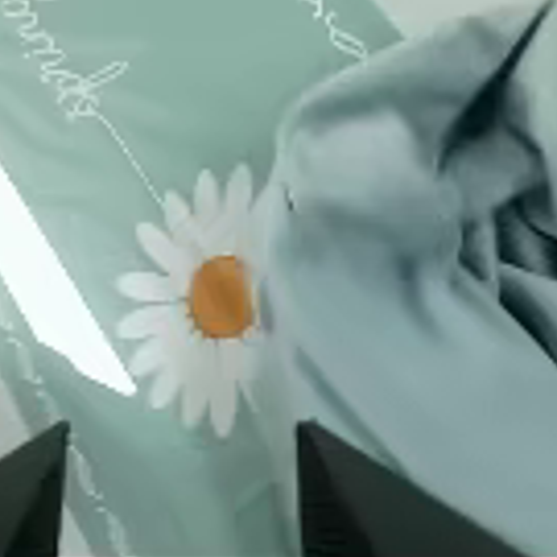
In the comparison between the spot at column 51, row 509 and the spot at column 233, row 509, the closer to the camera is the spot at column 51, row 509.
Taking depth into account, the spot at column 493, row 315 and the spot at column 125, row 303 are 18.7 centimetres apart.
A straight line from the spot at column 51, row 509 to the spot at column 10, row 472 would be 1.5 centimetres long.
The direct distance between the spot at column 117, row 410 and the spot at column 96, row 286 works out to 6.3 centimetres.
